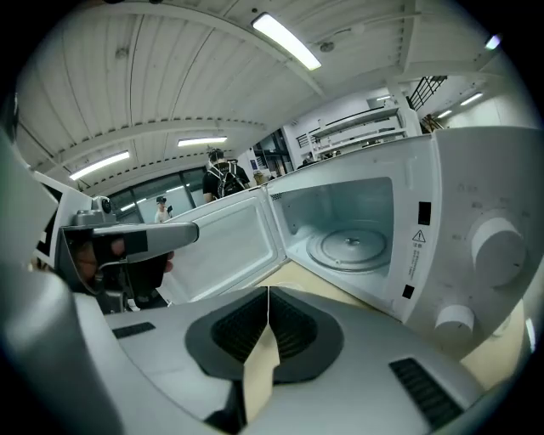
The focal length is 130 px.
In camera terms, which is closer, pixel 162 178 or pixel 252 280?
pixel 252 280

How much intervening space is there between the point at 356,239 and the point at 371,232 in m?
0.057

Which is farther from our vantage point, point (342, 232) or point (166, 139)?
point (166, 139)

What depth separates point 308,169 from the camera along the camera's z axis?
0.187 m

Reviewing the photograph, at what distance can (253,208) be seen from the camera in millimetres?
344

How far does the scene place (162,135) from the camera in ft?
6.445

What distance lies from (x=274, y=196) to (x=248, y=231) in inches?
4.69

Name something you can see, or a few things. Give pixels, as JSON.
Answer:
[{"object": "glass turntable", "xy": [349, 247]}]

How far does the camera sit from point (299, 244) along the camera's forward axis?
0.402 meters

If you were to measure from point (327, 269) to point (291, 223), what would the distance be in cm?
18.3

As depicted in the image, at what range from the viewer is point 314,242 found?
1.235 ft

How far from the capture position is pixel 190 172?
401.0 centimetres

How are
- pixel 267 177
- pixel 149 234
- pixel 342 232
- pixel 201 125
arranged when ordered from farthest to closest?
pixel 267 177 > pixel 201 125 > pixel 342 232 > pixel 149 234

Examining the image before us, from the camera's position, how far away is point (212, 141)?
2614 mm

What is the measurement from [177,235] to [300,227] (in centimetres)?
36.9

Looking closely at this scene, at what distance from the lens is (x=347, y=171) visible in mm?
132

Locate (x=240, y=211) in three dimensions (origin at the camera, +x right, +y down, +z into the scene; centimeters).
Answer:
(-7.5, -2.6, 32.8)

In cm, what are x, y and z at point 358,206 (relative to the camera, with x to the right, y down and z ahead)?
(29.8, -5.1, 37.8)
